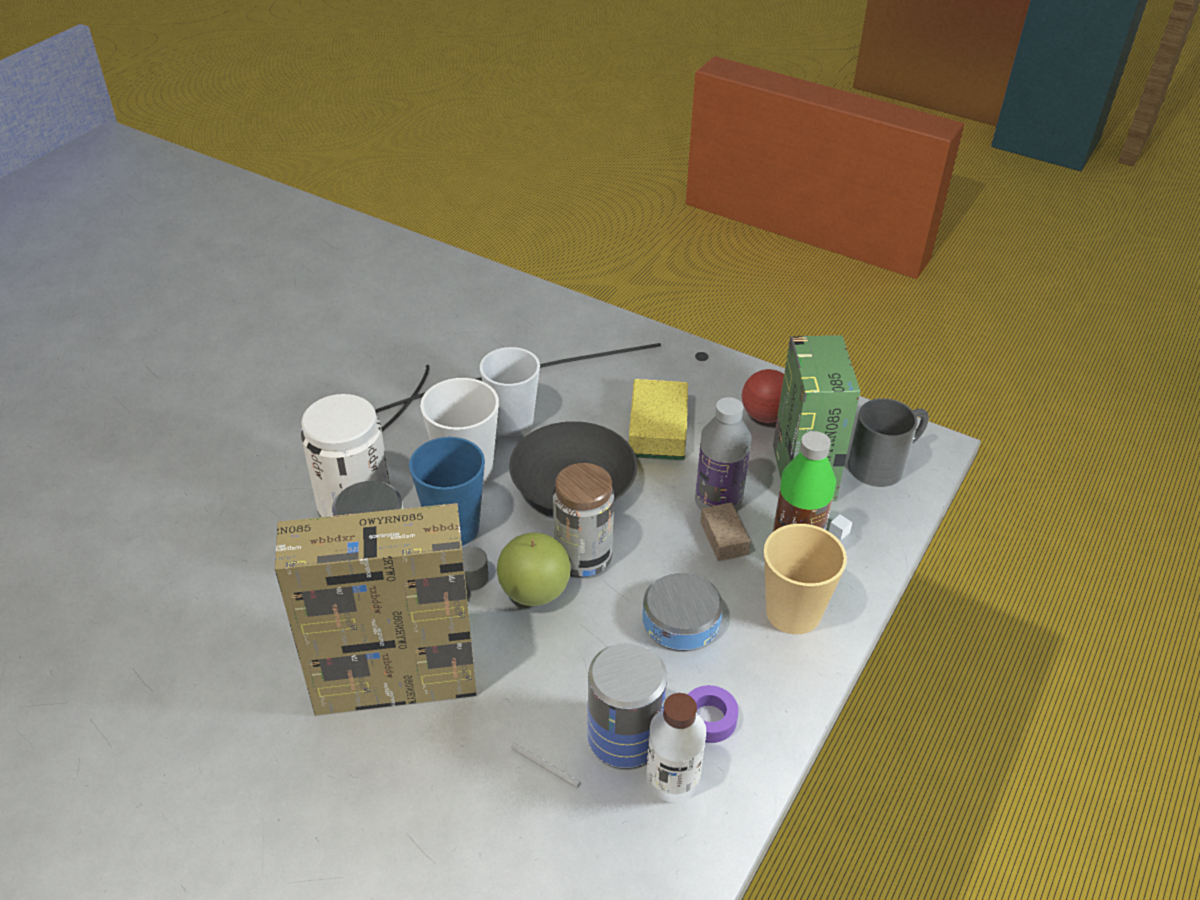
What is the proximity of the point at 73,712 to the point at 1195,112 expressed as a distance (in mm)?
3978

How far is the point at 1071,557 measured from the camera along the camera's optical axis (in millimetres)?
2483

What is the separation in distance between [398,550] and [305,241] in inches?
35.32

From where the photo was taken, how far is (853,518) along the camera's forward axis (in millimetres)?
1389

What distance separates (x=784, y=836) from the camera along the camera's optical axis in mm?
2014

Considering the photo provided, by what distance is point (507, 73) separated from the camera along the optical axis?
406.2 centimetres

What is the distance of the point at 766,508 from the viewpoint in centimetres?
139.9

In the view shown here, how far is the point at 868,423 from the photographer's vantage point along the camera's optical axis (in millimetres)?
1441

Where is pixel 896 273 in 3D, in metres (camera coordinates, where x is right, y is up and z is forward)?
(0.816, 0.486, 3.226)

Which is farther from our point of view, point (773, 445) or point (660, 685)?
point (773, 445)

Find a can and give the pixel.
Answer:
(682,611)

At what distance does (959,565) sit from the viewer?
246.3cm

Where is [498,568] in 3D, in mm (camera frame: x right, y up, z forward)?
(-109, -128, 1263)

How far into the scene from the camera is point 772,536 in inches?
48.63

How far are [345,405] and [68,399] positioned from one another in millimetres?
461

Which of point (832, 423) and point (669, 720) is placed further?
point (832, 423)

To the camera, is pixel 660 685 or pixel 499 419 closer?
pixel 660 685

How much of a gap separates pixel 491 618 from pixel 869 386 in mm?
1816
